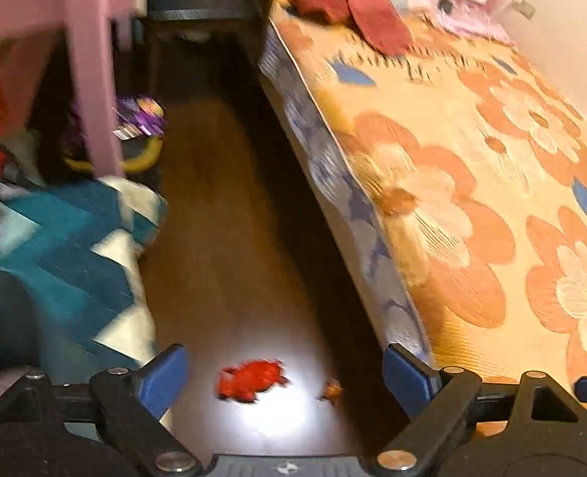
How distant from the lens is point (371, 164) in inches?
29.40

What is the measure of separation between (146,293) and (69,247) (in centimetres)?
40.1

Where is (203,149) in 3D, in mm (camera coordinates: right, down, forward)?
(-296, -297, 1214)

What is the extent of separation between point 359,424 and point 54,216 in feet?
2.605

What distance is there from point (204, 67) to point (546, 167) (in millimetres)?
1379

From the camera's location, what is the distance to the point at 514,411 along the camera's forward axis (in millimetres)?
70

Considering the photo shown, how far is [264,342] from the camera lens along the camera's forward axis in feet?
2.940

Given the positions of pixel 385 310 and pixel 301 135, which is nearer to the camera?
pixel 385 310

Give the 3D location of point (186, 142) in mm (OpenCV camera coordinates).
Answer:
(-361, -329, 1218)

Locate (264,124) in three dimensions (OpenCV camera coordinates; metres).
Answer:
(-0.105, -0.420, 1.343)

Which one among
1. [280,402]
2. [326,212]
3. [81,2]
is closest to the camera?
[81,2]

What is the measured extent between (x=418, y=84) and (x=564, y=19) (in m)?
1.300

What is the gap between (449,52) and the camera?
126.0 cm

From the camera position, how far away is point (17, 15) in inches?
14.70

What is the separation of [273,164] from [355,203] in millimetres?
527

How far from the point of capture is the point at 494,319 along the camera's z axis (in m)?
0.590

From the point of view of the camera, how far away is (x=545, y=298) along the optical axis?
64.5 cm

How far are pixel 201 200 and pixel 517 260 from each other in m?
0.856

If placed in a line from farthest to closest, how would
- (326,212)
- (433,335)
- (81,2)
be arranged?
(326,212)
(433,335)
(81,2)

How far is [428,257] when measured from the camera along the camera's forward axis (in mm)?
644

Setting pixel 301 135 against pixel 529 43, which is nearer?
pixel 301 135

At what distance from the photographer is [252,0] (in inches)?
43.08
